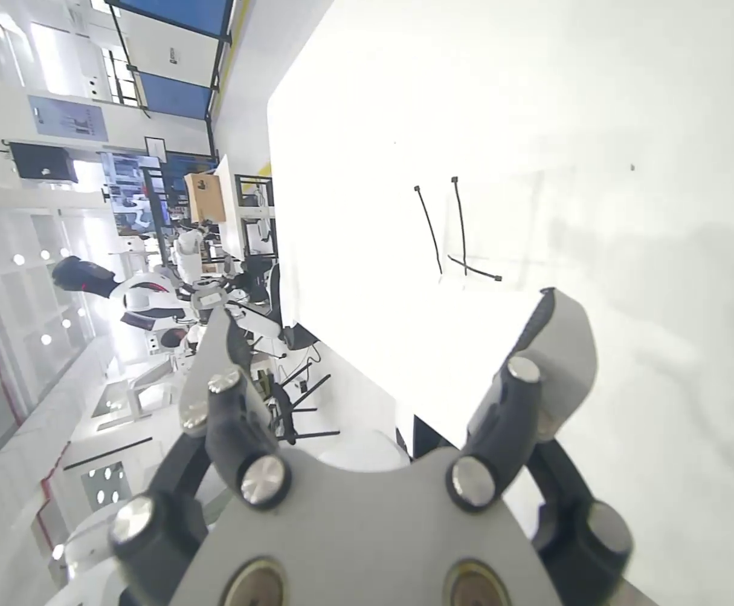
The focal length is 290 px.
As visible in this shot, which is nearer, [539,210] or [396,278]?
[539,210]

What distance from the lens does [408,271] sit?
0.351 metres

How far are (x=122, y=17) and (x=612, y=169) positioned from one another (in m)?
4.293

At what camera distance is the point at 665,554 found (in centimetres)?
17.7

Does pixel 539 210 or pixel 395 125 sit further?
pixel 395 125

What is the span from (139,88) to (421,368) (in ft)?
16.962

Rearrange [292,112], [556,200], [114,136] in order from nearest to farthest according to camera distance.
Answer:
[556,200] → [292,112] → [114,136]

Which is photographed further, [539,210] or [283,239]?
[283,239]

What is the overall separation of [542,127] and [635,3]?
7.1 cm

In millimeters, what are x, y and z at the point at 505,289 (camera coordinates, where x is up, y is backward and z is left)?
(13, -245, -130)

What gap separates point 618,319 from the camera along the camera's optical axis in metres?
0.180

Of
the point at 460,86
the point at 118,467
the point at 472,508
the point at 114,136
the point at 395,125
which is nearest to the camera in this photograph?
the point at 472,508

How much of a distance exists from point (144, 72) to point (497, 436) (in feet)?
16.319

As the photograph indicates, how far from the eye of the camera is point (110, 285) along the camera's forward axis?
1.597m

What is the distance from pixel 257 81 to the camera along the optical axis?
2.478 m

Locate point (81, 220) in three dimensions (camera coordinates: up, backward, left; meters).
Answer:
(1.201, -4.040, 4.083)

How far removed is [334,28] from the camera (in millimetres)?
393

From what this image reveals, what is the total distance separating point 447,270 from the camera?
0.297m

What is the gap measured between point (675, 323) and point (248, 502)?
9.29 inches

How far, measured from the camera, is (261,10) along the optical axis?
2090 mm

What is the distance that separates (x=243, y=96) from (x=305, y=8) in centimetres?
155.4

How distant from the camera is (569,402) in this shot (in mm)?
77

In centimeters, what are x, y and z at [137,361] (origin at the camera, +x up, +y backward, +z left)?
(-97.7, -477.0, 382.6)
